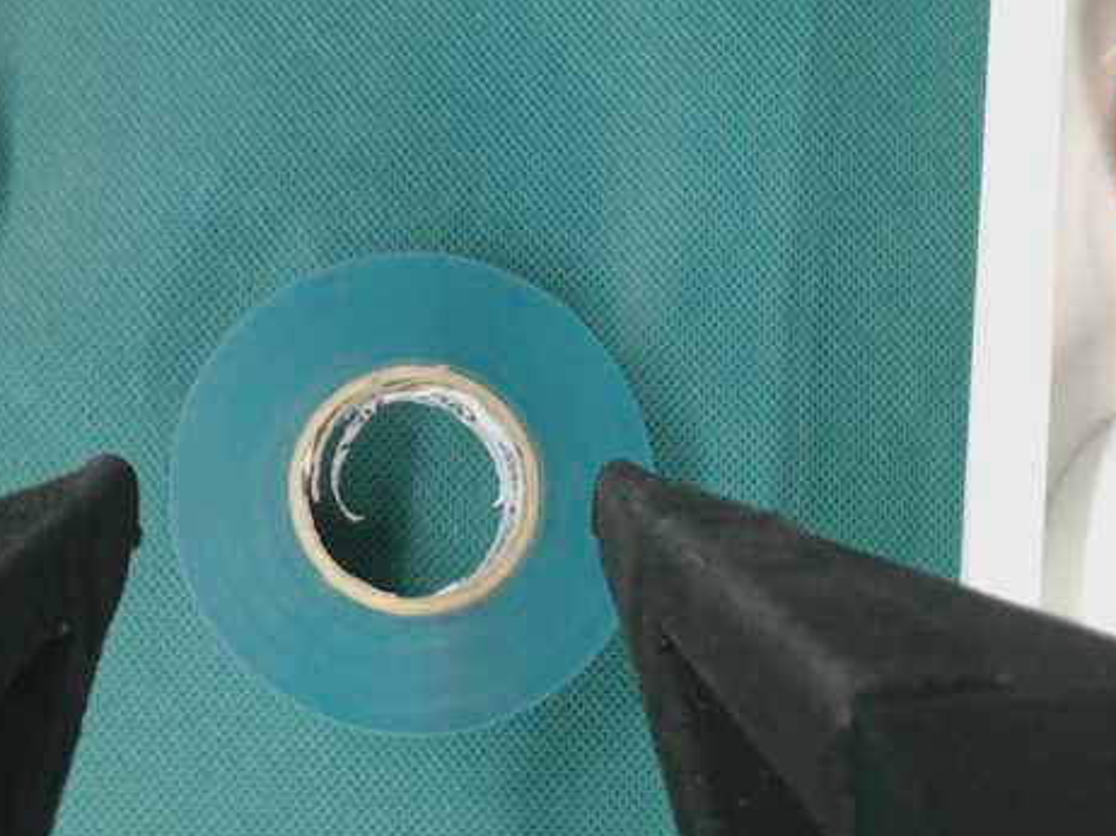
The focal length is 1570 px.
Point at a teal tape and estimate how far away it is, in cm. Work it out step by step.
Pixel: (365, 665)
Edges: (356, 723), (451, 259)
Apparent size = sqrt((451 - 356)^2 + (723 - 259)^2) = 474 px
Physical size ≈ 7.0 cm
Distance from the camera = focal length * physical size / apparent size = 1570 * 7.0 / 474 = 23.2 cm
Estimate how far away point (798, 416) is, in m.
0.253
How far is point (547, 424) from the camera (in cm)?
23.3
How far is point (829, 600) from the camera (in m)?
0.107
